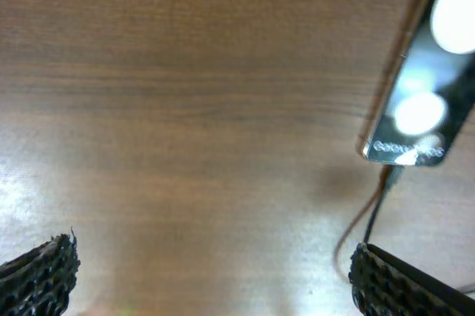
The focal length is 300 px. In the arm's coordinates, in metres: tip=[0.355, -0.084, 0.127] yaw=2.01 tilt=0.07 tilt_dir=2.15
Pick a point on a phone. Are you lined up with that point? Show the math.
Phone: at (452, 44)
Spot straight below the gripper: (207, 118)
Gap right in the picture ≈ 0.167 m
Gap up in the picture ≈ 0.054 m
Picture right, in the arm's axes = (cos(yaw), sin(yaw)) = (cos(2.01), sin(2.01)) = (-0.425, 0.905)
Picture up, in the arm's axes = (-sin(yaw), cos(yaw)) = (-0.905, -0.425)
Move = gap right · picture right + gap up · picture up = 0.167 · (-0.425, 0.905) + 0.054 · (-0.905, -0.425) = (-0.120, 0.128) m
Target = tip + move = (0.355, -0.084) + (-0.120, 0.128) = (0.235, 0.044) m
Distance to move = √((-0.120)² + 0.128²) = 0.175 m
Lined up (within 0.02 m)? 0.175 ≥ 0.02, so no
